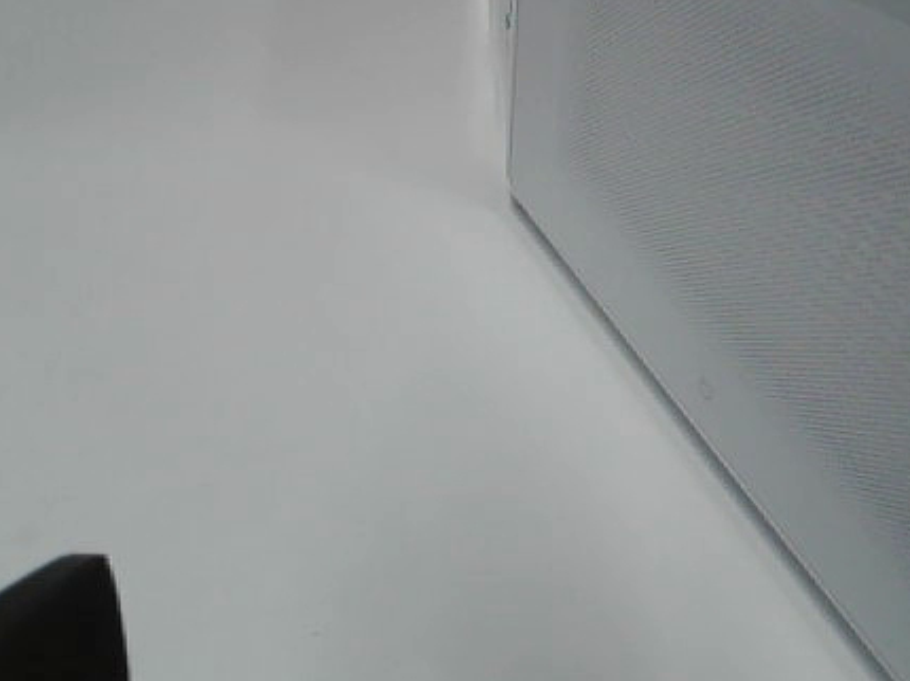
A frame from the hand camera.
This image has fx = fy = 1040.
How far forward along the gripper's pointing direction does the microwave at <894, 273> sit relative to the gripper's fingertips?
Around 194 mm.
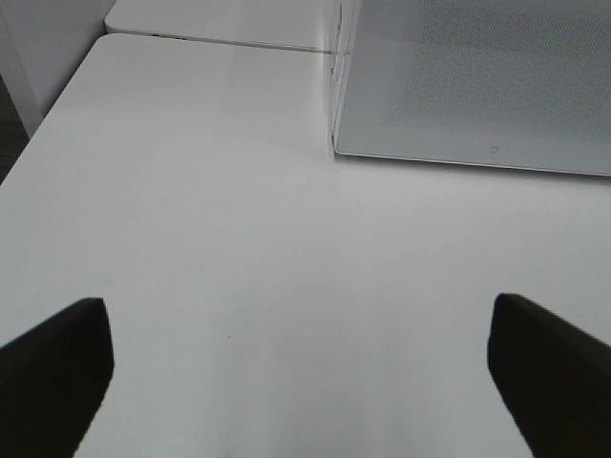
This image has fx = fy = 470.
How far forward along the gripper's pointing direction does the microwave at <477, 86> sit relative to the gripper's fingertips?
Around 342 mm.
